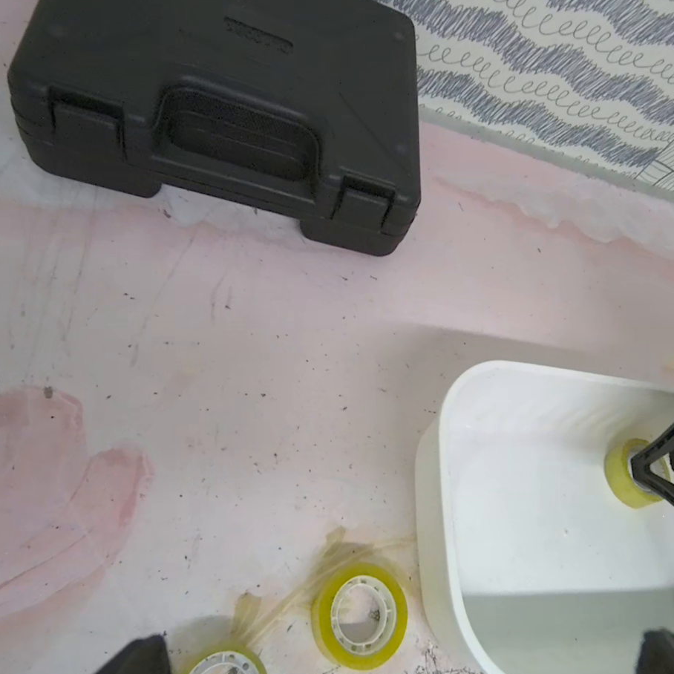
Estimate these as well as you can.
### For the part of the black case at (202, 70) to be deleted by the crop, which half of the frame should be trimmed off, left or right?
left

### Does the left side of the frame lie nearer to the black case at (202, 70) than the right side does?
yes

